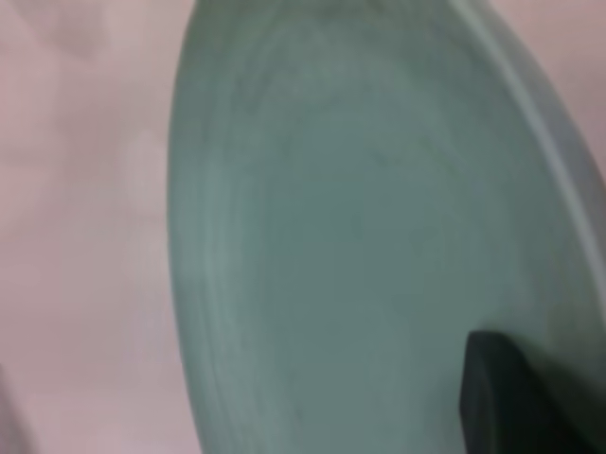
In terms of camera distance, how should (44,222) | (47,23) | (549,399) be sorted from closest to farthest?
(549,399), (44,222), (47,23)

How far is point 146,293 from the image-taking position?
35.0 centimetres

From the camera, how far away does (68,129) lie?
1.326ft

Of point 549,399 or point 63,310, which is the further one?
point 63,310

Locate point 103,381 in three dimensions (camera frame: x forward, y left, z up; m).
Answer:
(0.338, 0.113, -0.087)

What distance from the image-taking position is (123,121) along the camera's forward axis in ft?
1.298

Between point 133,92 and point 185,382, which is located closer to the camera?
point 185,382

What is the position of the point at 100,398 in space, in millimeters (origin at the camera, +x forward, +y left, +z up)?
(335, 113, -96)

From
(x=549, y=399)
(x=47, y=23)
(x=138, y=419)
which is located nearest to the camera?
(x=549, y=399)

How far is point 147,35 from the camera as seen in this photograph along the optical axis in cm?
41.4

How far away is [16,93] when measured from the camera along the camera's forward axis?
0.427 meters

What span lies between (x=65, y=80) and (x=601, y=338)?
0.404 m

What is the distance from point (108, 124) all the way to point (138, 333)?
149 millimetres

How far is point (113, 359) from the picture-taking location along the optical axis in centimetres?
34.1

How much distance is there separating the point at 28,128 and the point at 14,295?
0.123 m

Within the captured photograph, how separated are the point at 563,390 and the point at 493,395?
0.102ft

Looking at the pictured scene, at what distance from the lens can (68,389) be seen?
1.116 ft

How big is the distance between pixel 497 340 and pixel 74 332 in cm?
29.4

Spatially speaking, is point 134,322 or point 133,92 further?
point 133,92

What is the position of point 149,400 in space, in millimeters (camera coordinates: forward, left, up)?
(329, 84, -96)

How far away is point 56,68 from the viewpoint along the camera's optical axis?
0.426 metres

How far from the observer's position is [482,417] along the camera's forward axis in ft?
0.355

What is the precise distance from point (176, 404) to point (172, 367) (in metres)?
0.021
